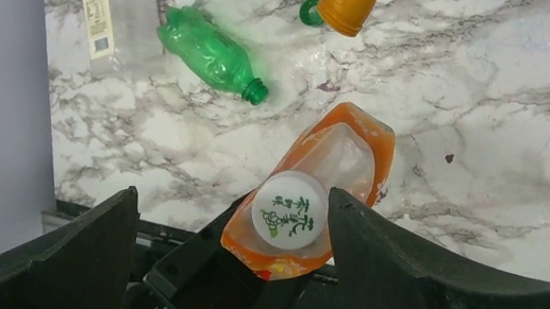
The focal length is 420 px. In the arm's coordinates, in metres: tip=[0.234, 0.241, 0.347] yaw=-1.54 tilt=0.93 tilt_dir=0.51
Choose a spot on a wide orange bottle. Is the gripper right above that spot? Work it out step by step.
Wide orange bottle: pixel (277, 233)
Spot straight below the gripper: (259, 191)
Offset right in the image ~ 0.008 m
Offset up in the image ~ -0.016 m
Image right, in the arm's axes = (cos(yaw), sin(yaw)) = (cos(-1.54), sin(-1.54)) = (0.031, -1.000)
Image up, in the arm's axes = (-sin(yaw), cos(yaw)) = (1.000, 0.031)
Move = offset right * image right + offset up * image up = 0.008 * (0.031, -1.000) + (-0.016) * (1.000, 0.031) = (-0.016, -0.008) m
New position = tip + move = (0.234, 0.241) + (-0.016, -0.008) = (0.218, 0.233) m
Distance to move = sqrt((-0.016)**2 + (-0.008)**2) = 0.018 m
Lined up (within 0.02 m)? 0.018 < 0.02, so yes
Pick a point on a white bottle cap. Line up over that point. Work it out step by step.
White bottle cap: pixel (290, 203)
Spot straight below the gripper: (259, 191)
Offset right in the image ~ 0.013 m
Offset up in the image ~ -0.004 m
Image right, in the arm's axes = (cos(yaw), sin(yaw)) = (cos(-1.54), sin(-1.54)) = (0.031, -1.000)
Image up, in the arm's axes = (-sin(yaw), cos(yaw)) = (1.000, 0.031)
Move = offset right * image right + offset up * image up = 0.013 * (0.031, -1.000) + (-0.004) * (1.000, 0.031) = (-0.004, -0.013) m
New position = tip + move = (0.234, 0.241) + (-0.004, -0.013) = (0.230, 0.228) m
Distance to move = sqrt((-0.004)**2 + (-0.013)**2) = 0.014 m
Already lined up (within 0.02 m)? 0.014 < 0.02, so yes
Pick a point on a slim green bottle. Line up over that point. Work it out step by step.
Slim green bottle: pixel (215, 57)
Spot straight below the gripper: (259, 191)
Offset right in the image ~ -0.208 m
Offset up in the image ~ 0.094 m
Image right, in the arm's axes = (cos(yaw), sin(yaw)) = (cos(-1.54), sin(-1.54)) = (0.031, -1.000)
Image up, in the arm's axes = (-sin(yaw), cos(yaw)) = (1.000, 0.031)
Move = offset right * image right + offset up * image up = -0.208 * (0.031, -1.000) + 0.094 * (1.000, 0.031) = (0.088, 0.211) m
New position = tip + move = (0.234, 0.241) + (0.088, 0.211) = (0.322, 0.452) m
Distance to move = sqrt(0.088**2 + 0.211**2) = 0.229 m
Already lined up (within 0.02 m)? 0.229 >= 0.02, so no
